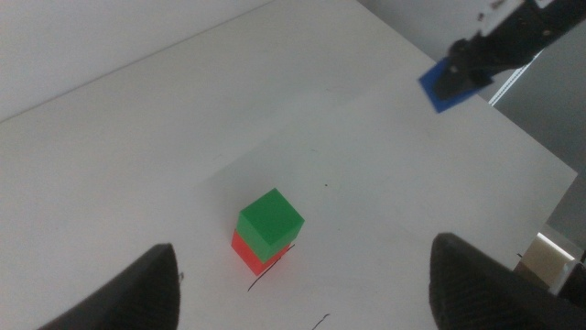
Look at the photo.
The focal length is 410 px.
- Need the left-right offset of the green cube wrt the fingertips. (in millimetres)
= left: 27
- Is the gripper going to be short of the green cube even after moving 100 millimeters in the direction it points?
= Yes
